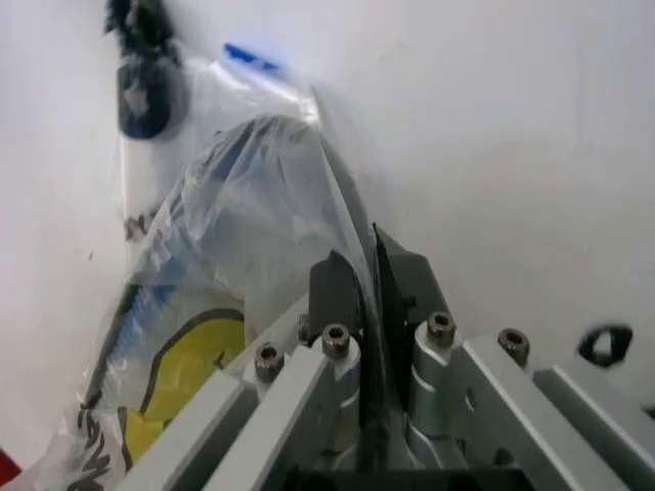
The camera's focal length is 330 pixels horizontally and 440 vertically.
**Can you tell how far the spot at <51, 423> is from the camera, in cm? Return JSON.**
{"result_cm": 67.1}

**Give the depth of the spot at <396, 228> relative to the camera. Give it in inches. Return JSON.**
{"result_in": 15.3}

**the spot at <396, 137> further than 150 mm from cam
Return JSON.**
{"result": true}

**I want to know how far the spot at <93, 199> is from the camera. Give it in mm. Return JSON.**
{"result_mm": 444}

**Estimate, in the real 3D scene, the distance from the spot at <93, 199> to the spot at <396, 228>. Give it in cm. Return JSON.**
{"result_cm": 40.2}

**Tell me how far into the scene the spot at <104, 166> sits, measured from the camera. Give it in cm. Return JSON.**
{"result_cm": 42.2}

